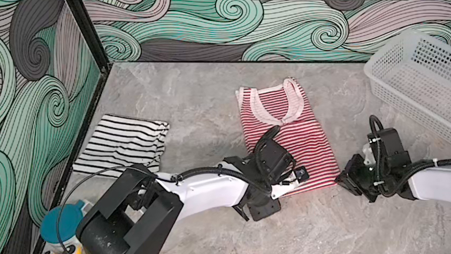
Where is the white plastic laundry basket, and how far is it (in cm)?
(449, 88), 115.8 cm
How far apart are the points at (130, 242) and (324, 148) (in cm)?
63.2
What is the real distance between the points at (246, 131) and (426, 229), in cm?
50.2
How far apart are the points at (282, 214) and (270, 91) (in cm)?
37.5
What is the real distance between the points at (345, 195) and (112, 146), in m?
0.61
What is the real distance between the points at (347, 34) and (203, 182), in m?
0.78
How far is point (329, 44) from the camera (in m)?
1.23
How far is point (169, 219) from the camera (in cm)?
47.9
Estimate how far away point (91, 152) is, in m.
1.00
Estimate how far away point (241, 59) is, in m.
1.27
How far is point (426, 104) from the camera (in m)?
1.12
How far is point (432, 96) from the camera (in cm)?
114.2
